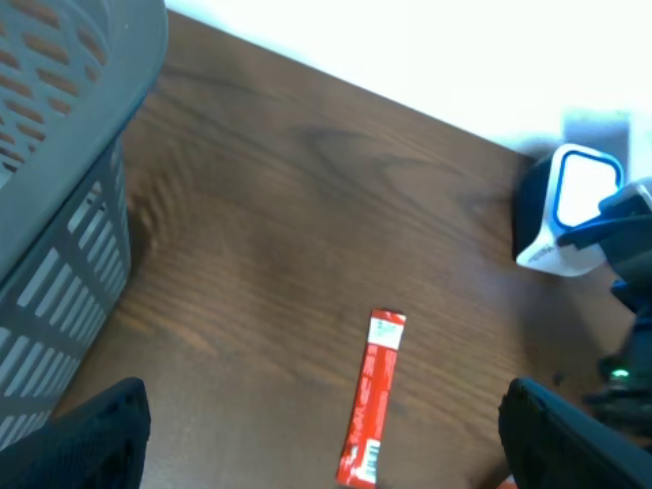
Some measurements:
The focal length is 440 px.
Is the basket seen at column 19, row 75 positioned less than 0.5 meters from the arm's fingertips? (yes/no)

yes

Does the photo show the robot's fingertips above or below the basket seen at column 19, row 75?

below

